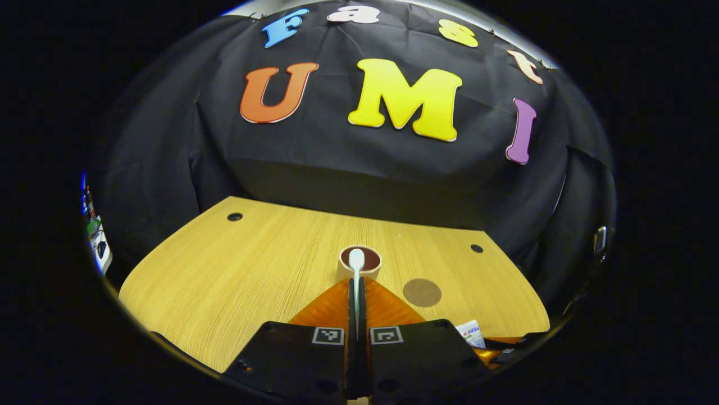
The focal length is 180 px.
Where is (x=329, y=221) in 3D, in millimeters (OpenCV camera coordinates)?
(-88, 50, 540)

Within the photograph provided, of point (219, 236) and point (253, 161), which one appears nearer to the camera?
point (219, 236)

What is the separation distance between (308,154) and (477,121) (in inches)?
22.08

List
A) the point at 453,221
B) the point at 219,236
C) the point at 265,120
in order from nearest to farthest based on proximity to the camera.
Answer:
the point at 219,236, the point at 265,120, the point at 453,221

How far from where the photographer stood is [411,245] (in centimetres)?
48.6

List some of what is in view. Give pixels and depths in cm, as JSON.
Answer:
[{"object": "cup", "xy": [369, 260], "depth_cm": 29.3}]

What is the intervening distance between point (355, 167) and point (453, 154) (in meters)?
0.310

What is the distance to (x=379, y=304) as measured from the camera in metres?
0.101

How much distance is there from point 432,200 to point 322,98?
0.499 meters

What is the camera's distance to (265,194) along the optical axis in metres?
0.560

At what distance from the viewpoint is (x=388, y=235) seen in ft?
1.696

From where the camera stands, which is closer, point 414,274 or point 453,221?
point 414,274

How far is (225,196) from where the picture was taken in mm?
580

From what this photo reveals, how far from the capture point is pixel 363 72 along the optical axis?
387 mm

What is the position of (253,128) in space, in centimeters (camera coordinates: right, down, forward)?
(-34.1, -28.9, 46.1)

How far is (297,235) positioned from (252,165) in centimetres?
31.7

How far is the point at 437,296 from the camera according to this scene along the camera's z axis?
31.2 cm

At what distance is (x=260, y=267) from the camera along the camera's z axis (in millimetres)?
316
